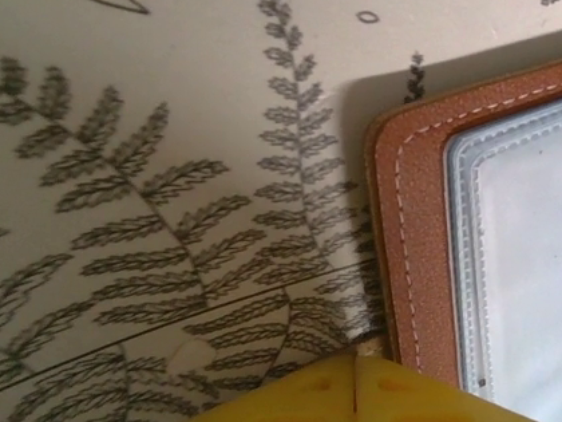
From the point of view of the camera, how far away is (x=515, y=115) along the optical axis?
0.256ft

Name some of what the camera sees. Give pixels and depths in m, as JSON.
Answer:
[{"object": "card holder", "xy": [414, 229], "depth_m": 0.081}]

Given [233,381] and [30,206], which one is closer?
[30,206]

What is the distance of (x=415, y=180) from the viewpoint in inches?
3.05

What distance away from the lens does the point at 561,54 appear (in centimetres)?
8.3

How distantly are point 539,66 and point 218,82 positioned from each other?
2.09 inches

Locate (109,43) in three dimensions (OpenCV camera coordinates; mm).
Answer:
(-20, -20, 63)

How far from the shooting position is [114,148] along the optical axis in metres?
0.068

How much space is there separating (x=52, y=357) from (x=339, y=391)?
0.040 meters

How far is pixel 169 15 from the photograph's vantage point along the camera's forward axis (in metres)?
0.064

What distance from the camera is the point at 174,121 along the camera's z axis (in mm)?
69

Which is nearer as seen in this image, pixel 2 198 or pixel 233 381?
pixel 2 198

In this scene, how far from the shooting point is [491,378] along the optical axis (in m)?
0.097

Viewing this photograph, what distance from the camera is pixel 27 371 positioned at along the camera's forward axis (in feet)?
0.251

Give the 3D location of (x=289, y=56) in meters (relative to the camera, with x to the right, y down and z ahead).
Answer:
(0.001, -0.021, 0.070)

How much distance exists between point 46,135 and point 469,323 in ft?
0.237

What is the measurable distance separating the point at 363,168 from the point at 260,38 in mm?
25
